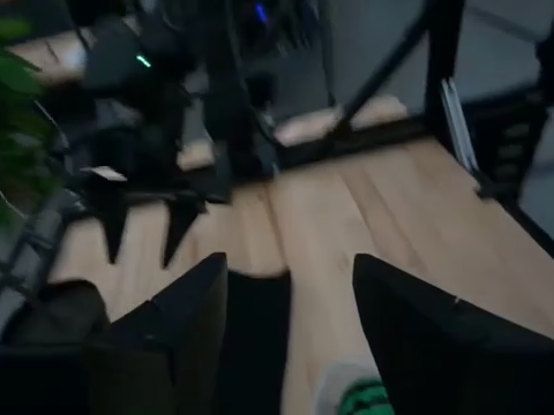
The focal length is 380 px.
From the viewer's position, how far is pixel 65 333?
0.422m

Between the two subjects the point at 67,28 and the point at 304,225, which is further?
the point at 67,28

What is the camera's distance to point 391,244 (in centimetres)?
55.5

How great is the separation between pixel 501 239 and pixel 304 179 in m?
0.330

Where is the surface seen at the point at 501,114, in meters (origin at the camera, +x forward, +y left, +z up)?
(0.725, -0.424, 0.176)

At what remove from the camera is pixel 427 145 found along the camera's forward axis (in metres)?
0.719

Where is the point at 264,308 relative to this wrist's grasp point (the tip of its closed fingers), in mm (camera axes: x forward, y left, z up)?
(384, 21, -114)

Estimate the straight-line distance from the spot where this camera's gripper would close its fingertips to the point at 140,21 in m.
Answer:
0.328

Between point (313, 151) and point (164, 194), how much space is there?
0.411m

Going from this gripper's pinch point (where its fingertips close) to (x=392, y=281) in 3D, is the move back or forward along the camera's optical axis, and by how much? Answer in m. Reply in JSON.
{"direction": "back", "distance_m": 0.024}

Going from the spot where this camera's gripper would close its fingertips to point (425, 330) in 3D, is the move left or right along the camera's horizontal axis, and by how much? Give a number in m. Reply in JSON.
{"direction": "right", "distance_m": 0.023}

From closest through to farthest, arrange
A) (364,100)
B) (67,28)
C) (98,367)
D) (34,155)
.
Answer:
(98,367)
(34,155)
(364,100)
(67,28)

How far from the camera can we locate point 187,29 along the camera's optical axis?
40.7 cm

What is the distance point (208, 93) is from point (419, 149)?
403 mm

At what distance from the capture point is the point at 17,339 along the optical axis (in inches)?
16.98

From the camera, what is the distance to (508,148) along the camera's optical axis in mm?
773

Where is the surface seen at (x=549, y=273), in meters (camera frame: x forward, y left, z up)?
(0.477, -0.339, -0.082)

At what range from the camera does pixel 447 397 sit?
0.212ft

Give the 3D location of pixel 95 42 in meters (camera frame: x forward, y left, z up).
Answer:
(0.334, 0.167, 0.152)

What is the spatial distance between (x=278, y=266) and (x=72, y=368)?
0.533m

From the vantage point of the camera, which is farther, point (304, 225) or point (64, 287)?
point (304, 225)

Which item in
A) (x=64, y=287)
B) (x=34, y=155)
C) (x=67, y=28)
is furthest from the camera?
(x=67, y=28)

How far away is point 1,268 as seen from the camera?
14.20 inches

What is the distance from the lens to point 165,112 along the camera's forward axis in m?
0.381

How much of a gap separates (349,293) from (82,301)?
1.123ft

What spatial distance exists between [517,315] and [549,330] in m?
0.032

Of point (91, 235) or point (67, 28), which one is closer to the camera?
point (91, 235)
